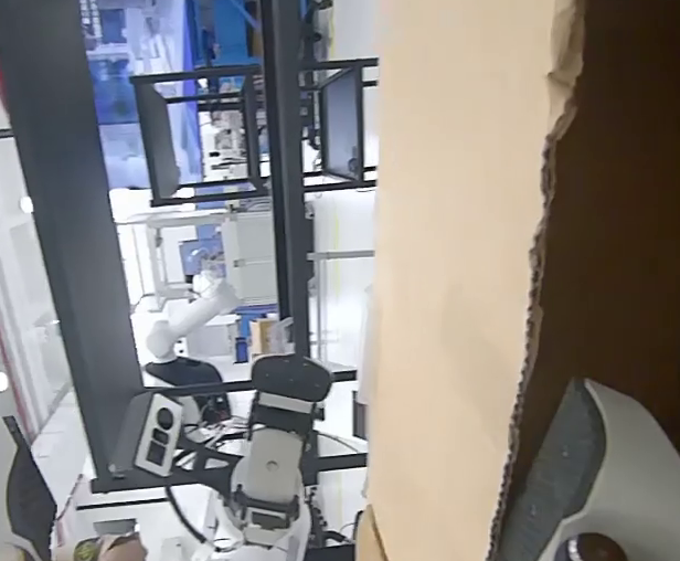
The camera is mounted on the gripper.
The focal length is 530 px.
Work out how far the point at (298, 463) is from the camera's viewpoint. 37.4 centimetres
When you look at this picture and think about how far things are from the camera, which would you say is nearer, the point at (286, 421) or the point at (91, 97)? The point at (286, 421)
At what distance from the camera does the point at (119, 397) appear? 84.0 centimetres
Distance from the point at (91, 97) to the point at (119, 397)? 50.7 centimetres
